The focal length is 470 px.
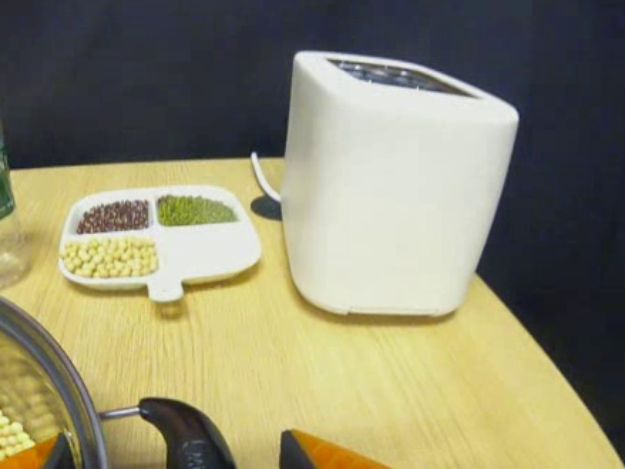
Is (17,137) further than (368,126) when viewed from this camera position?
Yes

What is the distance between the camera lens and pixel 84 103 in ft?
1.659

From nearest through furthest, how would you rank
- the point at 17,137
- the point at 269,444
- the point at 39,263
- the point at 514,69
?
the point at 269,444 < the point at 39,263 < the point at 17,137 < the point at 514,69

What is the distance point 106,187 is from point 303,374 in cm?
32.5

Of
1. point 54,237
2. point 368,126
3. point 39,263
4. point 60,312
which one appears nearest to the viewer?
point 368,126

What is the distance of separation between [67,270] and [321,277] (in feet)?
0.547

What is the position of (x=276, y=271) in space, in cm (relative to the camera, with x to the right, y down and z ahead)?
(-2.5, 3.0, 32.7)

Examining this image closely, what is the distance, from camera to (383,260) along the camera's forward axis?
26.1cm

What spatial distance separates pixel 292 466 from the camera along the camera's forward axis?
0.130 m

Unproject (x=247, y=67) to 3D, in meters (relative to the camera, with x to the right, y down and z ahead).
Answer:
(-0.072, -0.242, 0.549)

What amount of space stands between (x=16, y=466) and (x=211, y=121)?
1.770ft

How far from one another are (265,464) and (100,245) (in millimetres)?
208

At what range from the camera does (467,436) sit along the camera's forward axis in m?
0.209

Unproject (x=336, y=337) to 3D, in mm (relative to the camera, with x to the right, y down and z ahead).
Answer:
(17, 69, 271)

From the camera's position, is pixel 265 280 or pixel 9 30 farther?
pixel 9 30

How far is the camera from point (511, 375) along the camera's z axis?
0.834 feet

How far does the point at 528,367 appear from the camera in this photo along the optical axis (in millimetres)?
262

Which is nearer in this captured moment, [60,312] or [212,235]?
[60,312]

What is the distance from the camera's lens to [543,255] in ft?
2.148

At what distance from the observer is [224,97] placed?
0.561 m

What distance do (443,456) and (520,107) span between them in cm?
62.3

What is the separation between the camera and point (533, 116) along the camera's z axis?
2.050ft

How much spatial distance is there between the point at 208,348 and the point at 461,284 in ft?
0.526
